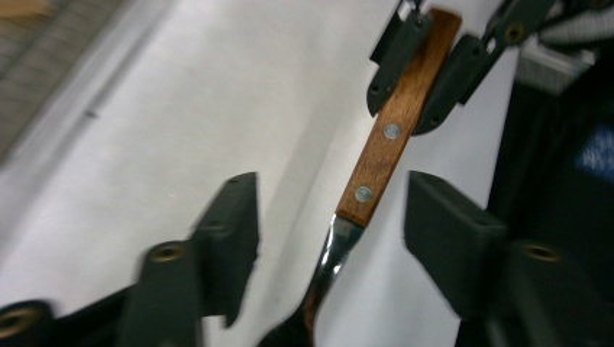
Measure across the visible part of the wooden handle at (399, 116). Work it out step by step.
Real span: about 1.4 cm
Endpoints: (383, 108), (415, 124)
Span in the image = sqrt((415 - 383)^2 + (124 - 108)^2) = 36 px
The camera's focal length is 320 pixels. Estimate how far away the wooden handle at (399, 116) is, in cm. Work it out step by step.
Distance = focal length * real span / span in the image = 320 * 1.4 / 36 = 12.4 cm
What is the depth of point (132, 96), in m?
0.175
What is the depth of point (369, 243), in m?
0.164
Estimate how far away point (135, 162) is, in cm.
16.4
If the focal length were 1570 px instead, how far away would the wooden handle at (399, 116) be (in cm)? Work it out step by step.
Distance = focal length * real span / span in the image = 1570 * 1.4 / 36 = 61.1 cm
